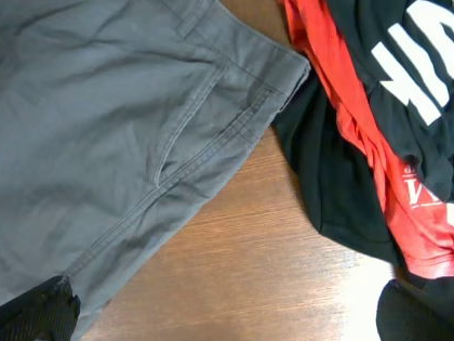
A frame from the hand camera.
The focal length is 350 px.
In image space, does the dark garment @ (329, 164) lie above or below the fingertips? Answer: above
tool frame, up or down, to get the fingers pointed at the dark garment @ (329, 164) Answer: down
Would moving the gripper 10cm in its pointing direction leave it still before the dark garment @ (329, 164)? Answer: yes
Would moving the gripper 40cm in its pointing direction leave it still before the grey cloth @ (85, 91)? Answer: no
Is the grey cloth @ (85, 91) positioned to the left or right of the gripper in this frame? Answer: left
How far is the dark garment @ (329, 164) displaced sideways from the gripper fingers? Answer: 9.5cm right
